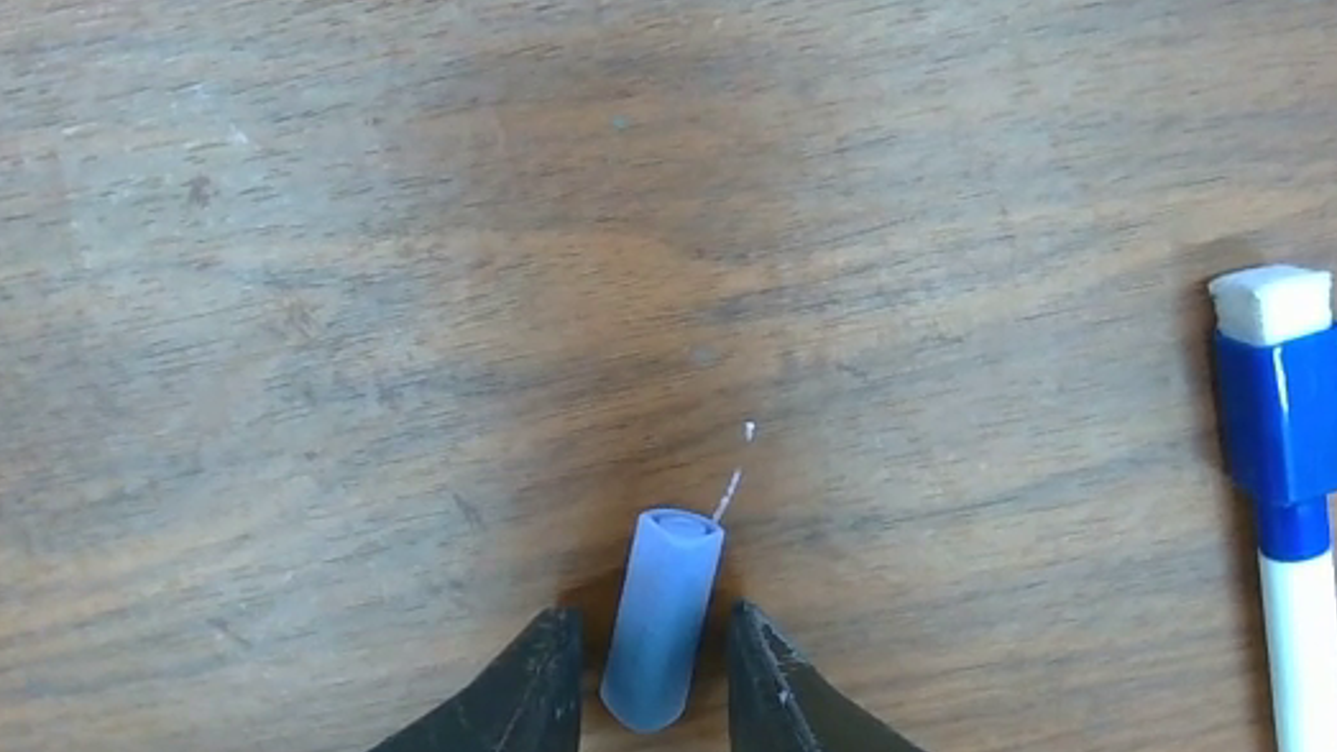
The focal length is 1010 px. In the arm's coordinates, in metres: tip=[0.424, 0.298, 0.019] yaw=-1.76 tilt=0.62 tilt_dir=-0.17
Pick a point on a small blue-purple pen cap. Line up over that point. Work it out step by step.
Small blue-purple pen cap: at (676, 551)
Going straight down, the gripper lands at: (650, 630)
Gap right in the image ≈ 0.003 m
Gap up in the image ≈ 0.014 m
Image right, in the arm's axes = (cos(yaw), sin(yaw)) = (cos(-1.76), sin(-1.76)) = (-0.188, -0.982)
Image up, in the arm's axes = (-sin(yaw), cos(yaw)) = (0.982, -0.188)
Move = gap right × image right + gap up × image up = 0.003 × (-0.188, -0.982) + 0.014 × (0.982, -0.188) = (0.013, -0.006) m
New position = tip + move = (0.424, 0.298) + (0.013, -0.006) = (0.437, 0.292) m
Length of the move = √(0.013² + (-0.006)²) = 0.014 m
Lined up before the move (within 0.02 m)? 0.014 < 0.02, so yes
